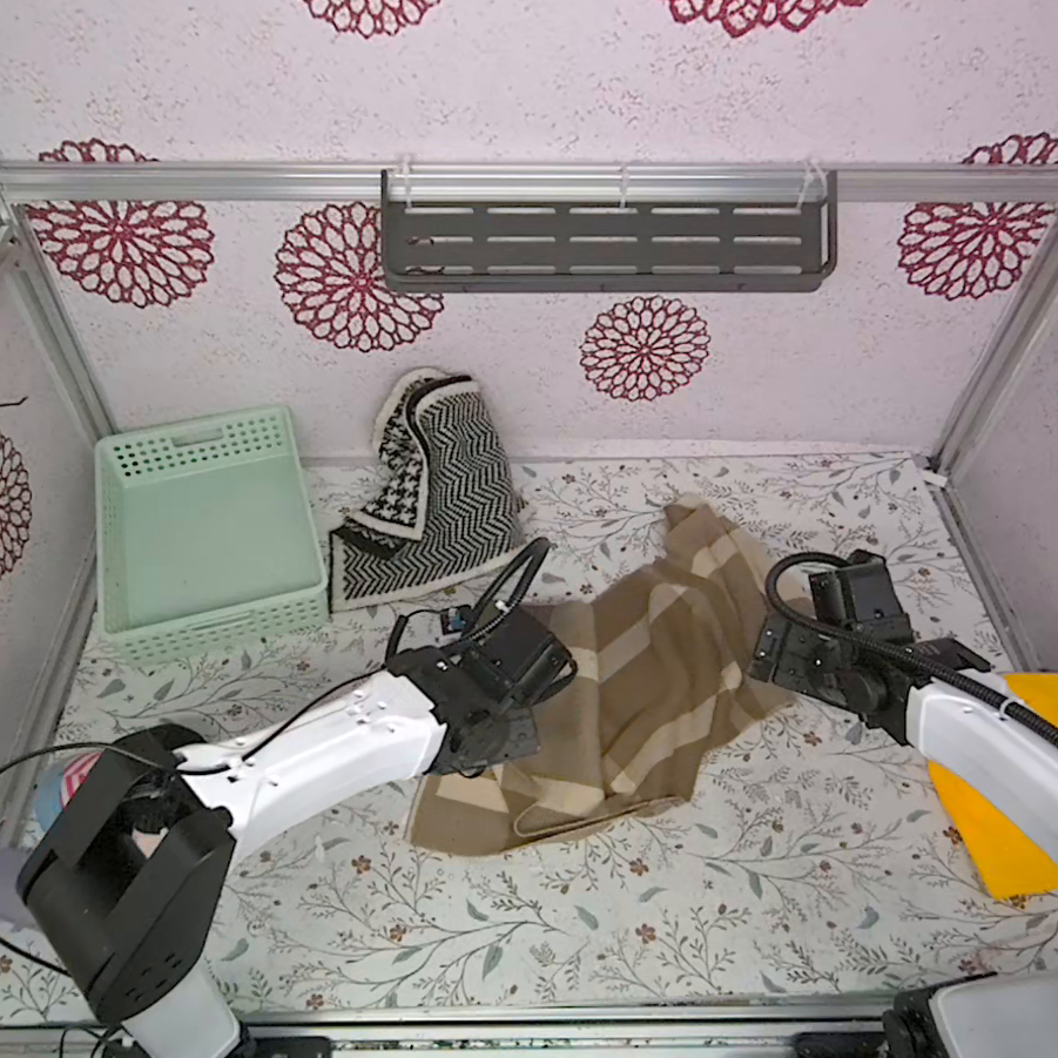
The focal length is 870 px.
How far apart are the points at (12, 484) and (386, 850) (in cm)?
61.0
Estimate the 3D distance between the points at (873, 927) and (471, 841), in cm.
39.8
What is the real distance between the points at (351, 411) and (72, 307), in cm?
36.3
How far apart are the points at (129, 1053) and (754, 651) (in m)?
0.673
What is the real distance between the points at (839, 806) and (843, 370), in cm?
57.9
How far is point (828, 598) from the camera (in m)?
0.726
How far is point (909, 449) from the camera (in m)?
1.265
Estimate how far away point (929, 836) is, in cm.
90.0
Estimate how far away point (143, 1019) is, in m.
0.539
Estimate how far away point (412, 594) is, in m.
1.085
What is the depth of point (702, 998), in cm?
81.5
